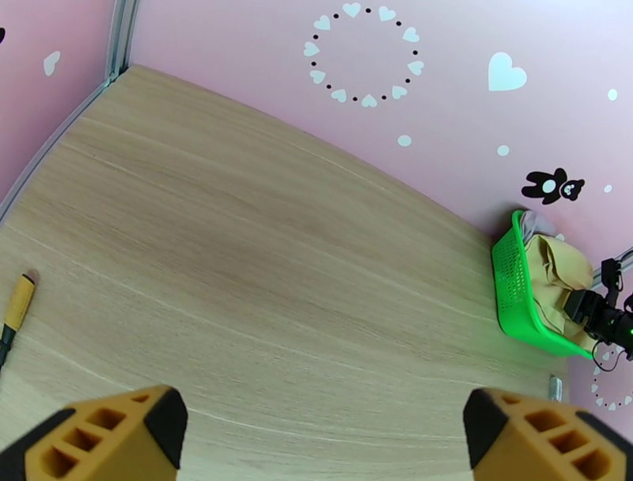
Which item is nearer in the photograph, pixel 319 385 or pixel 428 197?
pixel 319 385

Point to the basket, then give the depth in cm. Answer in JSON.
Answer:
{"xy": [514, 278], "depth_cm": 50.0}

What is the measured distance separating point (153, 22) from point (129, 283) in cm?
39.9

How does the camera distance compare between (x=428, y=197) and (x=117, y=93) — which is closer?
(x=117, y=93)

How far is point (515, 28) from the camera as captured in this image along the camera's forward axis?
31.1 cm

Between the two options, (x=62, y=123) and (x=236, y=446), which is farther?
(x=62, y=123)

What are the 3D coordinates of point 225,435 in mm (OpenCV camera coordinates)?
(-90, 177, 263)

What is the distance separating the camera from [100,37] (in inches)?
12.83

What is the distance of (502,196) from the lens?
0.561 meters

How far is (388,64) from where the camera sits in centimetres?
40.8

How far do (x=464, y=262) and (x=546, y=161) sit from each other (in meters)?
0.246

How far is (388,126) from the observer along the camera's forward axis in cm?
49.3

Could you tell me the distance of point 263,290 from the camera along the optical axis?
13.97 inches

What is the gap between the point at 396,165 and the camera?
1.811 feet

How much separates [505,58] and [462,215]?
1.096 feet

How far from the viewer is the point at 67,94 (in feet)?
1.082

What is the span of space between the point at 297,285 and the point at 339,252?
3.09 inches

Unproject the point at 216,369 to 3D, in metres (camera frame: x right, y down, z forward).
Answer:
(-0.101, 0.118, 0.291)
